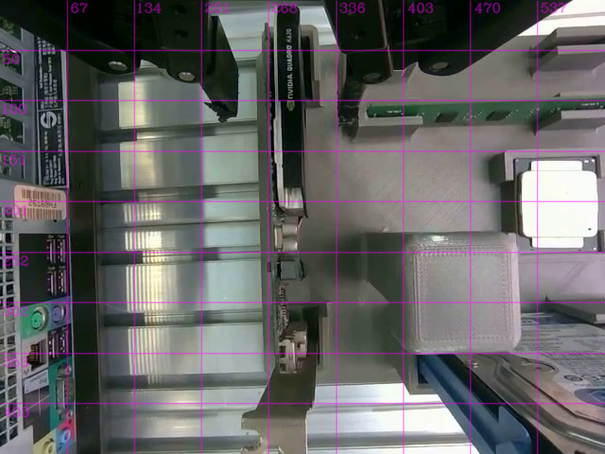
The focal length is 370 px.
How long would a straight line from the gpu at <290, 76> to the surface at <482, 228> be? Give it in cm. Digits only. 14.8
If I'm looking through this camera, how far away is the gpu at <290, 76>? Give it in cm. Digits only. 15.6
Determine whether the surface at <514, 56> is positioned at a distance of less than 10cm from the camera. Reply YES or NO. NO.
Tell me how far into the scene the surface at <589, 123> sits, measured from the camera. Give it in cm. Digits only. 21.0
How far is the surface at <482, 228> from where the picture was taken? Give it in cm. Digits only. 22.4
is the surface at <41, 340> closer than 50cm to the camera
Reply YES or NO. YES.
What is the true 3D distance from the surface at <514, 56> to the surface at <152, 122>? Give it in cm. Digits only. 23.1
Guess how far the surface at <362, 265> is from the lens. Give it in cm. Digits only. 22.8
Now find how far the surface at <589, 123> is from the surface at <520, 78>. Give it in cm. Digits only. 4.7
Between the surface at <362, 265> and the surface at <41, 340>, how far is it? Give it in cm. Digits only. 18.2
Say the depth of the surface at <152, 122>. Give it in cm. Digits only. 24.0
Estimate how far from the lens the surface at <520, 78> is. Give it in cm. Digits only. 22.5
